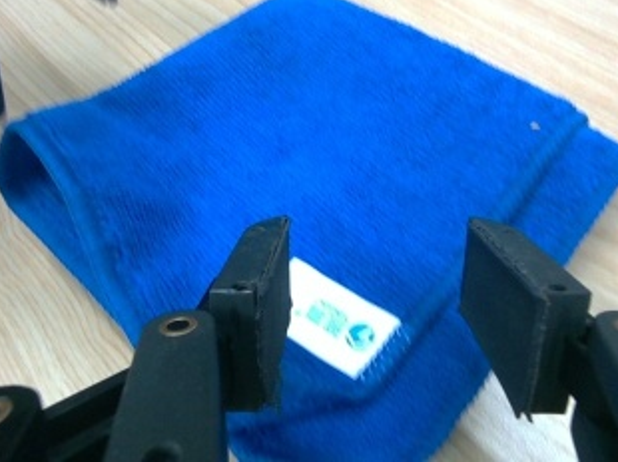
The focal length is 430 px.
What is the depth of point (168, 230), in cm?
13.6
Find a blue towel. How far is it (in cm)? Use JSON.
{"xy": [315, 118], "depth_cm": 15.8}
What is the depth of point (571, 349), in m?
0.066
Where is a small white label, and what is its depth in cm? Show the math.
Location: (341, 327)
Edge pixels: (309, 352), (347, 289)
Span in pixels = √((347 − 309)² + (352 − 289)²) = 74 px
Actual span ≈ 2.0 cm
Depth = focal length × actual span ÷ span in pixels = 430 × 2.0 ÷ 74 = 11.6 cm
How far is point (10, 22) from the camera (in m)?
0.232
